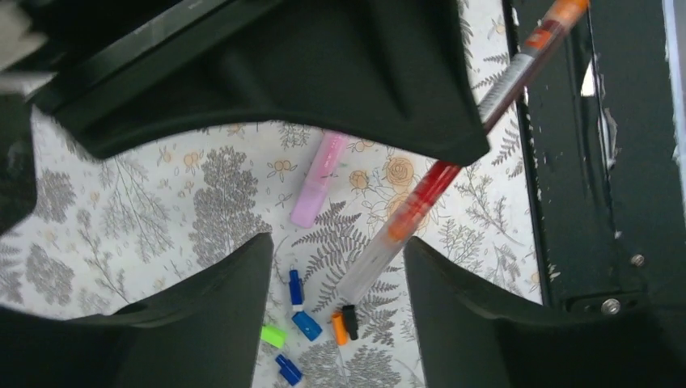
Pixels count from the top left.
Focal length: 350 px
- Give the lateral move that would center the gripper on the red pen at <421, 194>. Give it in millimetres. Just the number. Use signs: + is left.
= -31
